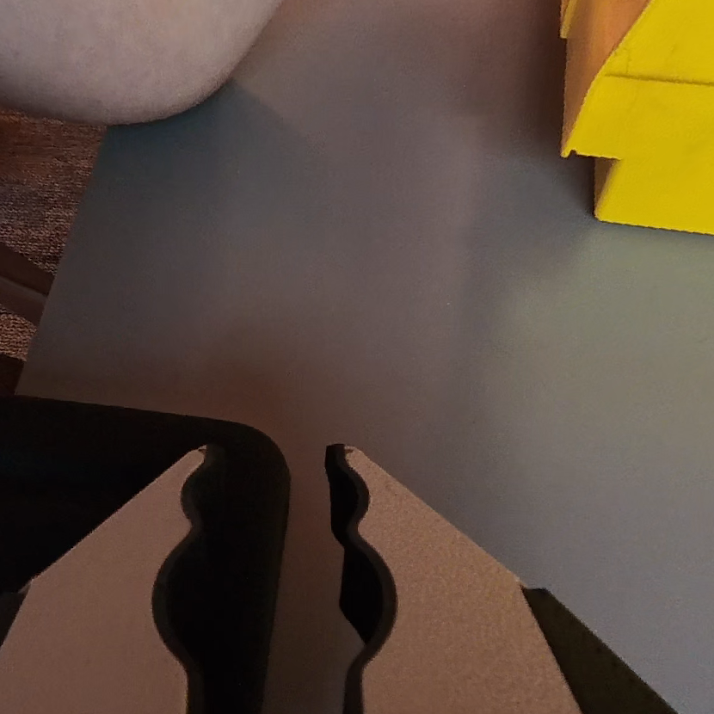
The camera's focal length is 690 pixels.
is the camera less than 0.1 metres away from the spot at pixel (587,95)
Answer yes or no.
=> No.
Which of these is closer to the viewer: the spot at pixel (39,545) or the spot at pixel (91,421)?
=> spot at pixel (39,545)
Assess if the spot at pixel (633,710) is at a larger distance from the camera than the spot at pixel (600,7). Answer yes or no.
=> No.
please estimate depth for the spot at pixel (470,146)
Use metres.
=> 0.275
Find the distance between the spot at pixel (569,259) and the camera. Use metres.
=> 0.241
